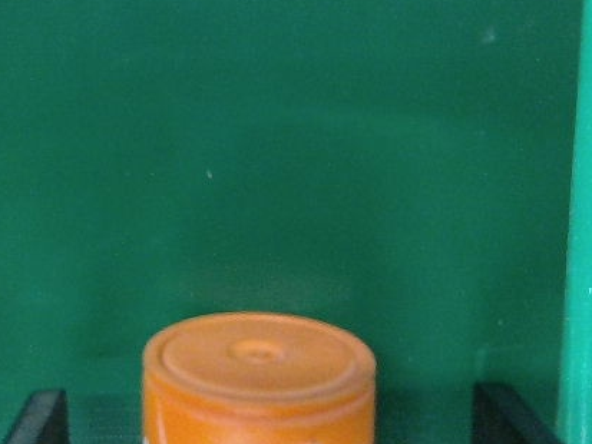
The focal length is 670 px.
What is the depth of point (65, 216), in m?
0.153
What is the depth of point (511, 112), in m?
0.145
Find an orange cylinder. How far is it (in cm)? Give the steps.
Position in the image: (260, 401)
Endpoints: (144, 408), (373, 408)
Apparent span = 373 − 144 = 229 px
Actual span ≈ 4.5 cm
Distance = focal length × actual span / apparent span = 670 × 4.5 / 229 = 13.2 cm
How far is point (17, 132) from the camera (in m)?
0.151
